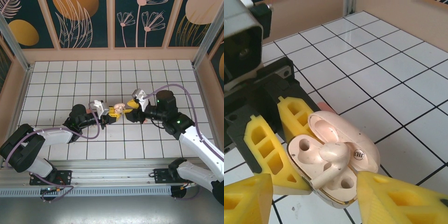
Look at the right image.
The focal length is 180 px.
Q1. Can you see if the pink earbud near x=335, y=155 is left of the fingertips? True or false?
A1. False.

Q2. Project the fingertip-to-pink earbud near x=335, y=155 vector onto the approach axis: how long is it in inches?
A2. 0.5 inches.

